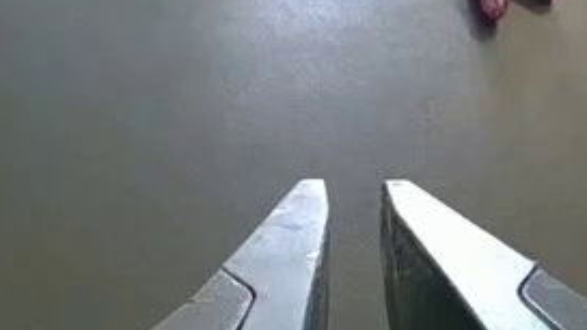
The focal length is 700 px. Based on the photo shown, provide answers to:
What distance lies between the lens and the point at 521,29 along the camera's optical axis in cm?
32.8

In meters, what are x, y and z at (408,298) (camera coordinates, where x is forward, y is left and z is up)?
(0.090, -0.015, -0.017)

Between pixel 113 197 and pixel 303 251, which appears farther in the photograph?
pixel 113 197

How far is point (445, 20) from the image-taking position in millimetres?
325

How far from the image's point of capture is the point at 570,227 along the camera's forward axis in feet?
0.818

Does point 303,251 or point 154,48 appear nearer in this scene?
point 303,251

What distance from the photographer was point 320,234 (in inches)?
3.40

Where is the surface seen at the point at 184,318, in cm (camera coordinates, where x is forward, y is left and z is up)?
(6.6, 1.0, -1.4)

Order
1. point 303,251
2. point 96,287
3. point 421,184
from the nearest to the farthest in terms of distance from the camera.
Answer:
point 303,251
point 96,287
point 421,184

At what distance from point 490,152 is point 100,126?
14.7 centimetres

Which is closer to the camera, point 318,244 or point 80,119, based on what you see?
point 318,244

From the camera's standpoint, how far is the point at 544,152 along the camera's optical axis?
0.274 m

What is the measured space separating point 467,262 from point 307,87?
0.209 metres

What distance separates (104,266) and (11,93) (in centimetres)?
8.5

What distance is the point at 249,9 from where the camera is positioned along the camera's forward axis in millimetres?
311

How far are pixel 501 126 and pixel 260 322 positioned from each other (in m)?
0.235

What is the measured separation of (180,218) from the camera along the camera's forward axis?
0.760 feet

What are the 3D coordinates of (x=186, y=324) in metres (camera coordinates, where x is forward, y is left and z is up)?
(0.065, 0.010, -0.014)

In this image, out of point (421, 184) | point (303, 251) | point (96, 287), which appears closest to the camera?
point (303, 251)

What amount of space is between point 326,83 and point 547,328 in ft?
0.745

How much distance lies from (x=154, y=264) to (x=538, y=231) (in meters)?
0.132

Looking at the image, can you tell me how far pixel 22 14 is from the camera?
11.38 inches

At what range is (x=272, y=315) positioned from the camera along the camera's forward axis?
6.6 centimetres
